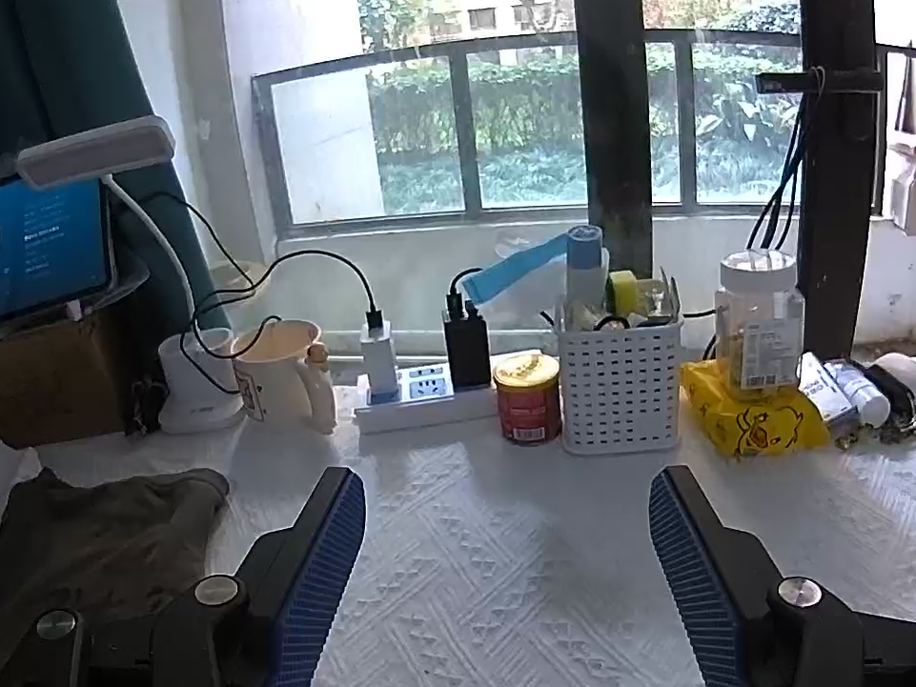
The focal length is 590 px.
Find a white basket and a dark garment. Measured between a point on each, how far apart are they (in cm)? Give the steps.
White basket: pixel (617, 375), depth ≈ 44.2 cm
Dark garment: pixel (103, 553), depth ≈ 34.0 cm
Gap across the image ≈ 41.1 cm
Depth gap = 44.2 − 34.0 = 10.2 cm
Distance = √(gap across the image² + depth gap²) = √(41.1² + 10.2²) = 42.3 cm
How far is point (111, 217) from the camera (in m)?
0.52
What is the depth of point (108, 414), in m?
0.52
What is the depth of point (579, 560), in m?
0.37
